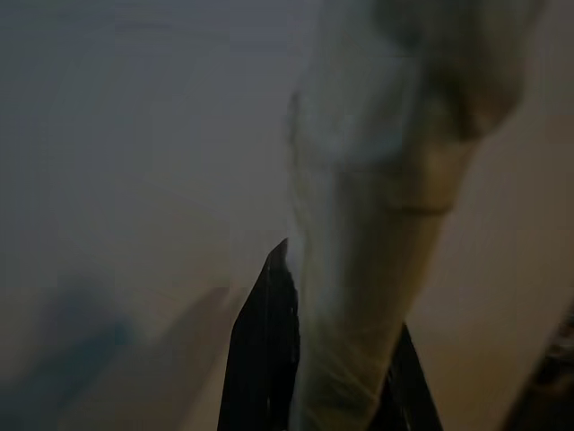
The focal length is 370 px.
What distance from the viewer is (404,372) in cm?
6.8

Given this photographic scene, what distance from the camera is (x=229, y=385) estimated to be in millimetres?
63

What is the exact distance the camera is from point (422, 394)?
0.066 metres

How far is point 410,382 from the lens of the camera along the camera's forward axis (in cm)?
6.7

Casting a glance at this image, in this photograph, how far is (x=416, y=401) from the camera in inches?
2.54

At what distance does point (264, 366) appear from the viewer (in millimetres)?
66
